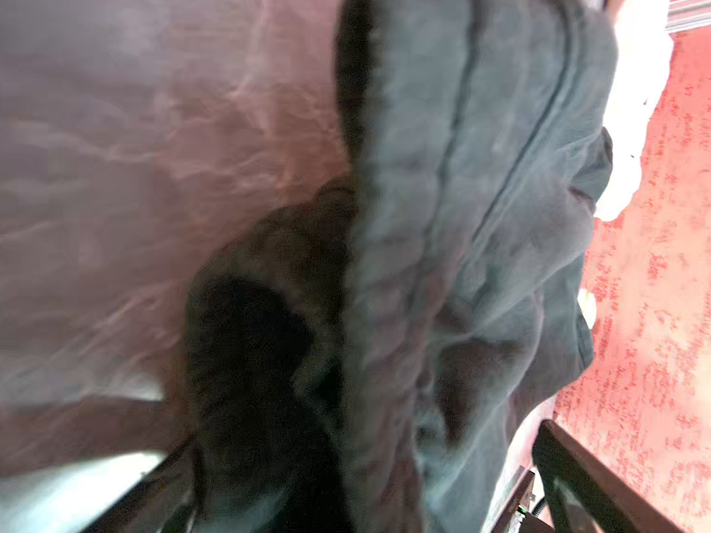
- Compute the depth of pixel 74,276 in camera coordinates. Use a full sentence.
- The camera is separated from pixel 74,276 by 73 millimeters.
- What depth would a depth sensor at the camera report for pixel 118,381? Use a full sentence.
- The camera's distance to pixel 118,381 comes out to 82 millimeters.
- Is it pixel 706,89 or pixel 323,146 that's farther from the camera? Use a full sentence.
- Between pixel 706,89 and pixel 323,146, the one lying at greater depth is pixel 706,89.
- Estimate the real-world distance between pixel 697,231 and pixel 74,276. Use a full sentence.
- Between pixel 697,231 and pixel 74,276, the distance is 781 millimeters.
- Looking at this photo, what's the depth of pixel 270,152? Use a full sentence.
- Along the camera's viewing axis, pixel 270,152 is 99 millimeters out.
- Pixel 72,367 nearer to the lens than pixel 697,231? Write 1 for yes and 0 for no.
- 1
